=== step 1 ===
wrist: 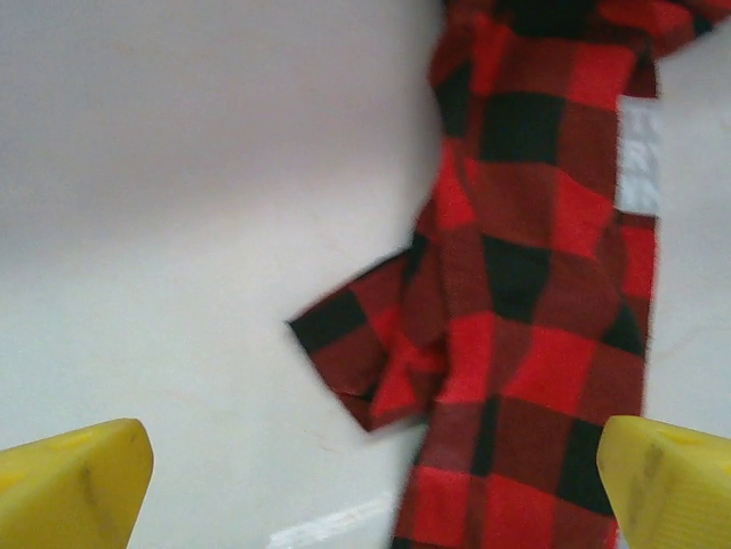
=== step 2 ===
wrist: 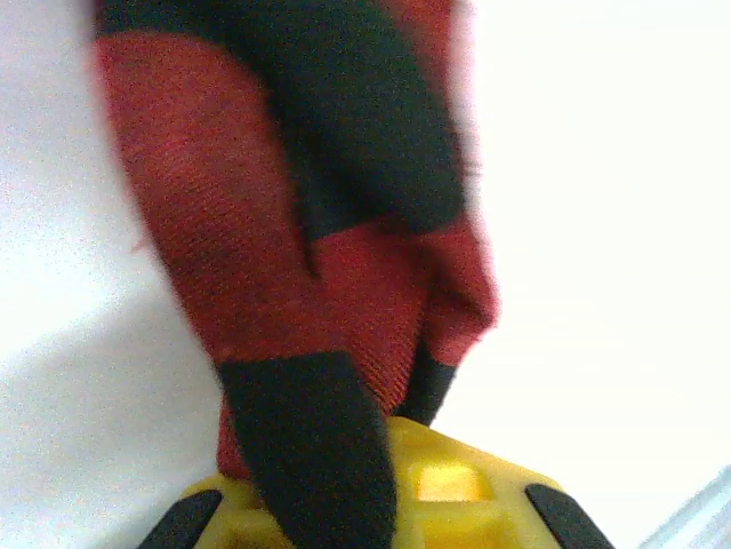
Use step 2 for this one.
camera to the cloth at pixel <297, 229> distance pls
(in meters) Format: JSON {"value_m": 0.069}
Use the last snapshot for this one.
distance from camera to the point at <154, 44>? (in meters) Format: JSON {"value_m": 0.062}
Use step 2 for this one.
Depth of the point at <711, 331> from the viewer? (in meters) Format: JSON {"value_m": 0.175}
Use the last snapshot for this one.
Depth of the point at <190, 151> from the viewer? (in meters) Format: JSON {"value_m": 0.062}
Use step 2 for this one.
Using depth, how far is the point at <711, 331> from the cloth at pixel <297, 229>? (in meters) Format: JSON {"value_m": 0.183}
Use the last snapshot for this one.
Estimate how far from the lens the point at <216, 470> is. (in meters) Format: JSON {"value_m": 0.095}
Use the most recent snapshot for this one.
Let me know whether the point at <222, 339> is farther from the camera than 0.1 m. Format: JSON {"value": false}
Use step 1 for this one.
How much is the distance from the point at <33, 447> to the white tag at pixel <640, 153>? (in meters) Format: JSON {"value_m": 0.296}
